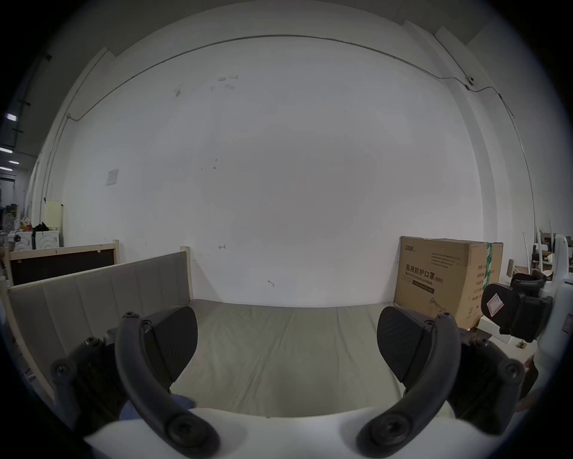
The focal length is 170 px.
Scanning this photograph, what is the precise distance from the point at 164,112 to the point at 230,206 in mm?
1180

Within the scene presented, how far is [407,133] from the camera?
1031mm

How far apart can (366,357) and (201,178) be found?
1.39 metres

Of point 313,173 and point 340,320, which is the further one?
point 313,173

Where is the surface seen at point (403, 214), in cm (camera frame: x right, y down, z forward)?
(85.5, -11.9, 105.7)

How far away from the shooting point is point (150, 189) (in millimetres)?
1050

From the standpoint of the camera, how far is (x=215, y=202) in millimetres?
1066

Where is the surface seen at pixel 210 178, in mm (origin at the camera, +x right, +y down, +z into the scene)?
(-525, -358, 1063)

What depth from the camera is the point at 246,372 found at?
0.46 metres

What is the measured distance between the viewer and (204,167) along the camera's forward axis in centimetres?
105.9

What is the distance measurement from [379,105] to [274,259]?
150.3 cm

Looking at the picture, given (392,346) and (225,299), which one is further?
(225,299)

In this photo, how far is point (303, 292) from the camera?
1066 millimetres

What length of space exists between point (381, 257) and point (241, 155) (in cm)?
120.1

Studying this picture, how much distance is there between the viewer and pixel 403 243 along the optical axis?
40.87 inches

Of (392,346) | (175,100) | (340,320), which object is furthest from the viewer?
(175,100)

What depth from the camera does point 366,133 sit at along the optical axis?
1.05 m

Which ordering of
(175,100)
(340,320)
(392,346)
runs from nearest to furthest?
1. (392,346)
2. (340,320)
3. (175,100)

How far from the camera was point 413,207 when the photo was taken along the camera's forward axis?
1054 millimetres

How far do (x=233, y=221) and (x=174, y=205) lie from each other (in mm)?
490

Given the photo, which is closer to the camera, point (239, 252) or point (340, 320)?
point (340, 320)

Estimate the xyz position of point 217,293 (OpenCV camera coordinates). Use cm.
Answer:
(-48.4, 44.2, 107.1)

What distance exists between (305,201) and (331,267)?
17.89 inches
